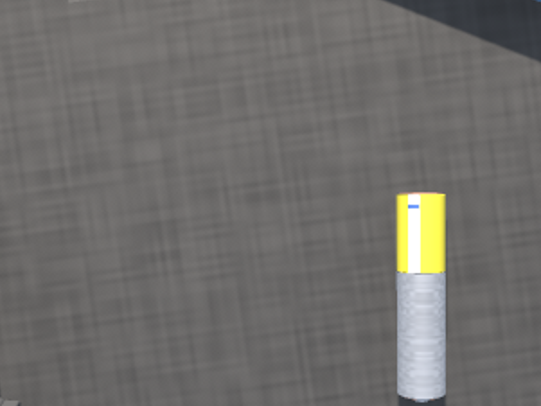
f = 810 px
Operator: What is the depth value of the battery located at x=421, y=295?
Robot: 0.169 m
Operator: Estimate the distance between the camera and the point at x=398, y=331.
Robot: 0.173 m
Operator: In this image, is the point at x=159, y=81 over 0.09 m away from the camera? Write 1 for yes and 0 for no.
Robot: 1
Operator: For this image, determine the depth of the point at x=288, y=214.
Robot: 0.180 m
